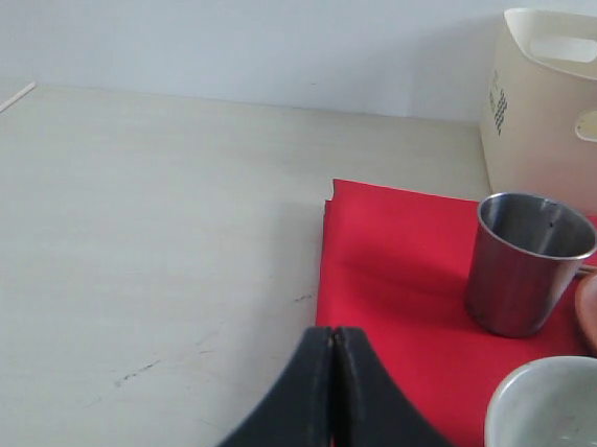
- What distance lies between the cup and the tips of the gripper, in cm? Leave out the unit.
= 22.8
